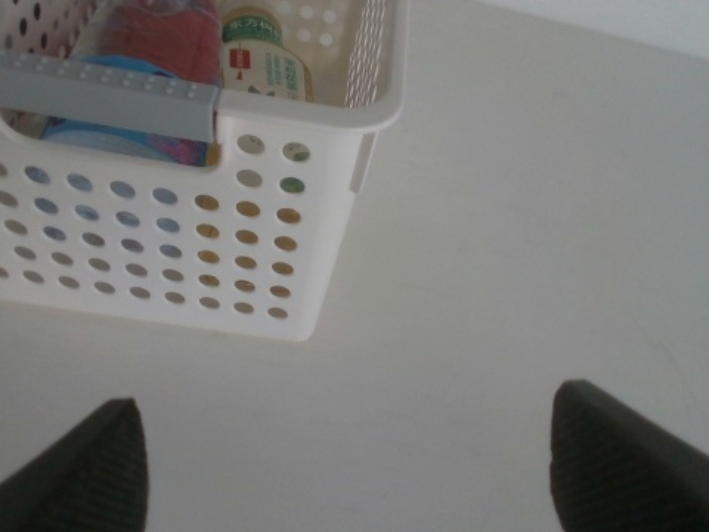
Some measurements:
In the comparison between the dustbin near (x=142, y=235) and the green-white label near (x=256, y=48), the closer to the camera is the dustbin.
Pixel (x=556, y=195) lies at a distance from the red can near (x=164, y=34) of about 0.25 meters.
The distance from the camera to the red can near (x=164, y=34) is 0.30 meters.
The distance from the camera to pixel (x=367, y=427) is 0.29 meters.
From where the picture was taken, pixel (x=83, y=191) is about 0.24 meters away.
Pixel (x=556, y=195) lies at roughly 0.43 meters from the camera.
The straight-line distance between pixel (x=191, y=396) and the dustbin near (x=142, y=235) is 0.07 meters.
